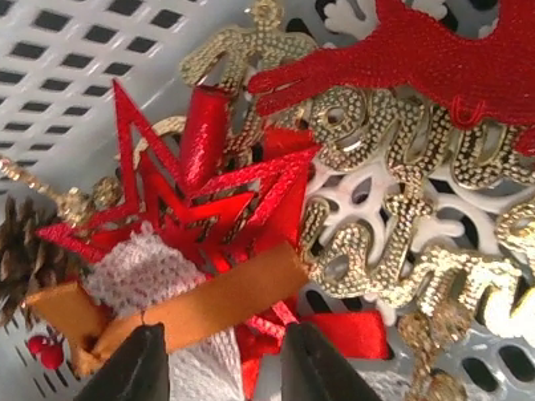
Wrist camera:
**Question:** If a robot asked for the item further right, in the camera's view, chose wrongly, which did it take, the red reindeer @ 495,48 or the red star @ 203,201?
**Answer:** The red star.

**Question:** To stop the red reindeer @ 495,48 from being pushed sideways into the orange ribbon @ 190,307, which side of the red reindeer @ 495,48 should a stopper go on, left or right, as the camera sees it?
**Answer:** Left.

